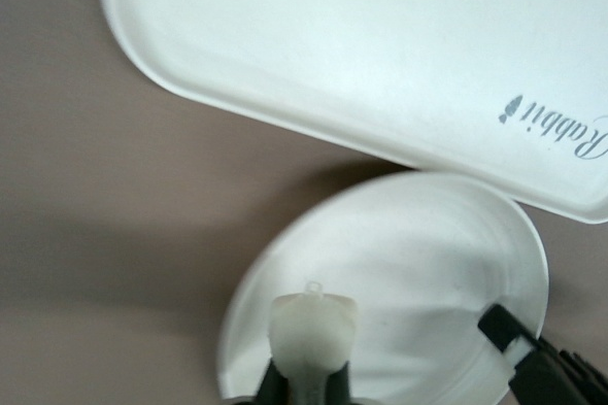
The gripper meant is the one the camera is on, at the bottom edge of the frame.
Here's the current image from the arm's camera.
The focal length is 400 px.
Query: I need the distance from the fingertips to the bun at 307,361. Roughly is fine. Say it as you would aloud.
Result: Four centimetres
